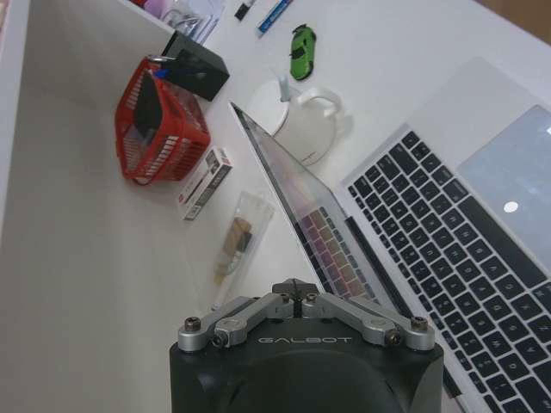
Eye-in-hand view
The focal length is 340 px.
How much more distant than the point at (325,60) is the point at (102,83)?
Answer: about 23.1 cm
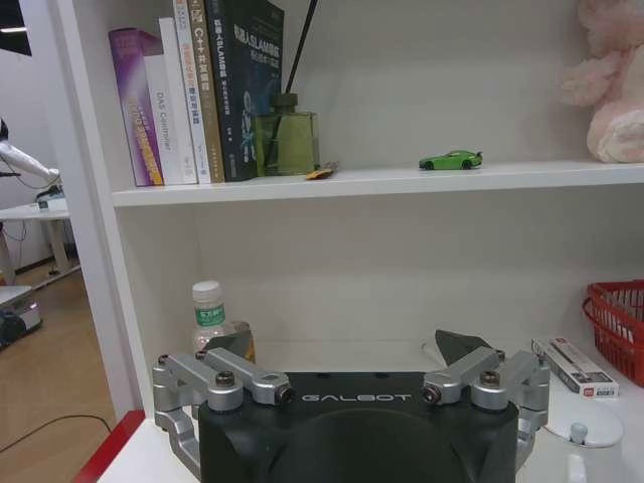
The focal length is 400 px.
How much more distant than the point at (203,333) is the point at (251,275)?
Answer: about 21.0 cm
